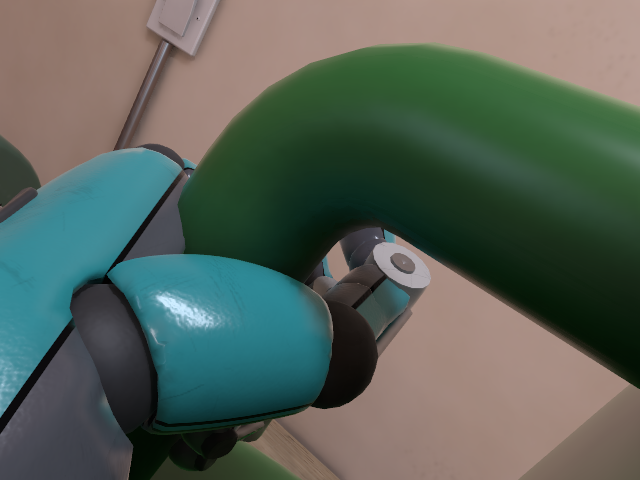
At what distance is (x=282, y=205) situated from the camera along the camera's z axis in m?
0.069

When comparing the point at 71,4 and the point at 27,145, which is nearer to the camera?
the point at 71,4

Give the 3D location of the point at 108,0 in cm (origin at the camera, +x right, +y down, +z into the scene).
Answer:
(-28.2, -31.9, 73.7)

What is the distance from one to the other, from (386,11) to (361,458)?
474 millimetres

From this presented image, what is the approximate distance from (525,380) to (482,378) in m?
0.040

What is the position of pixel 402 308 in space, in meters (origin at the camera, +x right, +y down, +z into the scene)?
(0.013, 0.011, 0.089)

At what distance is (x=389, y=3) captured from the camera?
0.567 m

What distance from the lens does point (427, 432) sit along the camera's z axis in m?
0.569

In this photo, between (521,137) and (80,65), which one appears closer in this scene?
(521,137)

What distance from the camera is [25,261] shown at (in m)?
0.055

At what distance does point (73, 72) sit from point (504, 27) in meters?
0.576

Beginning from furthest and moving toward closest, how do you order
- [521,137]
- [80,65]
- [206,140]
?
[80,65], [206,140], [521,137]

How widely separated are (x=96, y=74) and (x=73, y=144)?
10.3 cm

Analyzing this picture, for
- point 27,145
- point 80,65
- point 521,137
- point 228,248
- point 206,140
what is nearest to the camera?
point 521,137

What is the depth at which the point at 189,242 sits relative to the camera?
0.074m

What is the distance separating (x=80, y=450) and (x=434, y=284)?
20.81 inches

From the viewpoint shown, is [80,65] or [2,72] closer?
[80,65]

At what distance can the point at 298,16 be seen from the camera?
61.3 cm

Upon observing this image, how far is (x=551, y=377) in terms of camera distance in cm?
51.4

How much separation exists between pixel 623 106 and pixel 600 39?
1.675 ft

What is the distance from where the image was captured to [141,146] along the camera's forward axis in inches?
3.50

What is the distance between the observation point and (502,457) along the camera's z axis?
537mm

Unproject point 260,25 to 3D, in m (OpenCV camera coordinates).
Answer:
(-0.068, -0.246, 0.635)
